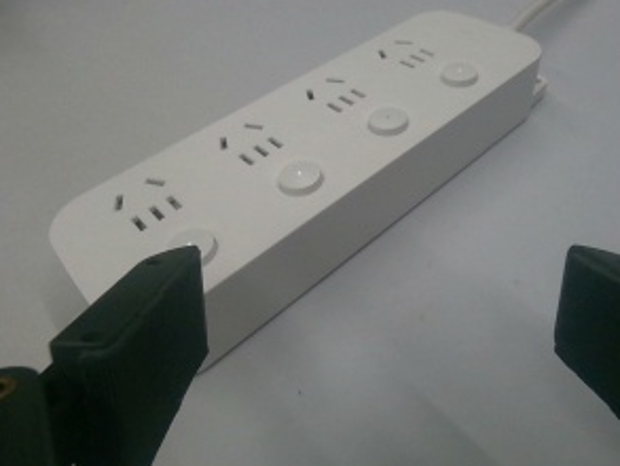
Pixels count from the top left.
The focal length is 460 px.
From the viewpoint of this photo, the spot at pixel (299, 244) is 5.6 inches away.
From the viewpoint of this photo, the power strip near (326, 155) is 6.3 inches away.
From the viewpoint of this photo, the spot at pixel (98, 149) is 9.1 inches away.
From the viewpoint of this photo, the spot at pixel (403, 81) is 7.3 inches away.
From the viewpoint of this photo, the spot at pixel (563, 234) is 6.5 inches away.
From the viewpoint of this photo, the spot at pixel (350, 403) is 5.2 inches away.
